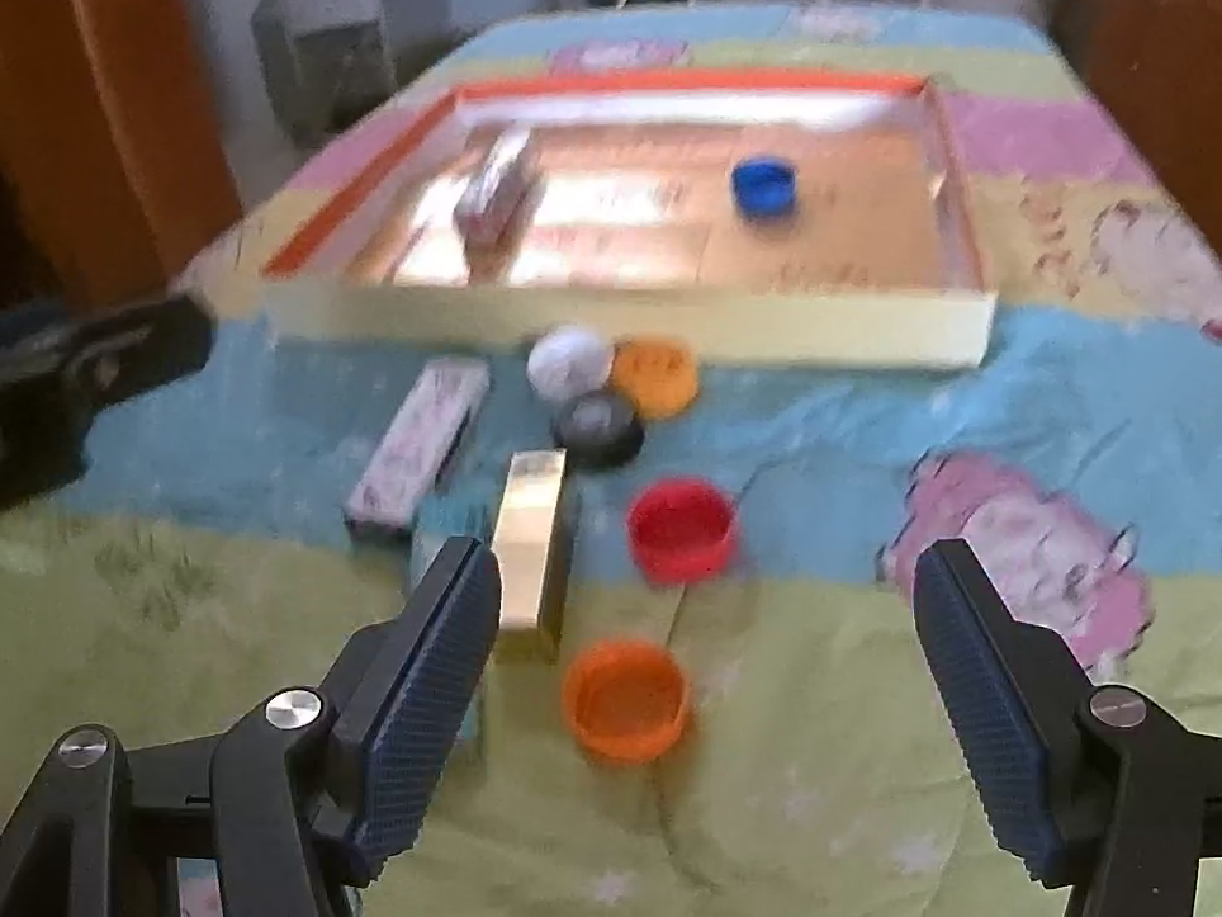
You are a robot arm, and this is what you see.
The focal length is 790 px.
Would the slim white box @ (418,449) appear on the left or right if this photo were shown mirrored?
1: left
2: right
2
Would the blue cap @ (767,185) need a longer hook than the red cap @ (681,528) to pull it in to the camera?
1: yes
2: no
1
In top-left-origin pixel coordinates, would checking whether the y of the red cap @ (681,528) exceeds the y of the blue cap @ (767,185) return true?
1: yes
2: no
1
